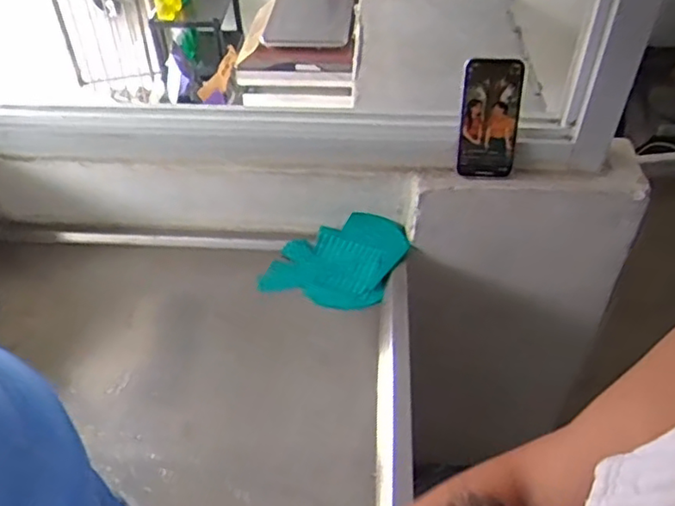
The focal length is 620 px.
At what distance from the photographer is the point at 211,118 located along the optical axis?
0.79 metres

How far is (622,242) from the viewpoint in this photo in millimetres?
801

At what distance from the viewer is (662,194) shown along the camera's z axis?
972 millimetres

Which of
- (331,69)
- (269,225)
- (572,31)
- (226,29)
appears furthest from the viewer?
(226,29)

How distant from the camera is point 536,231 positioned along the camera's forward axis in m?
0.79

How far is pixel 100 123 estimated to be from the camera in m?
0.80

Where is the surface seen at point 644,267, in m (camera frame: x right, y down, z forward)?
(0.546, 0.025, 1.103)

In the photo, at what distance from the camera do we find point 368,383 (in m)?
0.71

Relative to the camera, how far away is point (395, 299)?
760 millimetres

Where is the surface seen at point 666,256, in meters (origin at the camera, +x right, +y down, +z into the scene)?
(0.575, 0.005, 1.082)

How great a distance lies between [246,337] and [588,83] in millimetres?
510

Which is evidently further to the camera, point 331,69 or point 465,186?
point 331,69

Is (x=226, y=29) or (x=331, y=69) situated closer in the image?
(x=331, y=69)

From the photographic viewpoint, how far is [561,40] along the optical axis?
1271mm

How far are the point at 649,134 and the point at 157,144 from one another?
1.54m

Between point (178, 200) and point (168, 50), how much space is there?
1570mm

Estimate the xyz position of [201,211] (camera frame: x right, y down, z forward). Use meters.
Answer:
(-0.187, -0.058, 0.853)

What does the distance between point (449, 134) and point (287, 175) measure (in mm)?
212

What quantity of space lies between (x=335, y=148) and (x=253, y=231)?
0.578ft

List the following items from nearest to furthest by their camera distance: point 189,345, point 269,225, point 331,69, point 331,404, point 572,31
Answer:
point 331,404, point 189,345, point 269,225, point 572,31, point 331,69

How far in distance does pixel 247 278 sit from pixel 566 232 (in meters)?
0.42

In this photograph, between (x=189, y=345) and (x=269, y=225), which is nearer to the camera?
(x=189, y=345)

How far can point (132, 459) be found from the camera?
640 millimetres
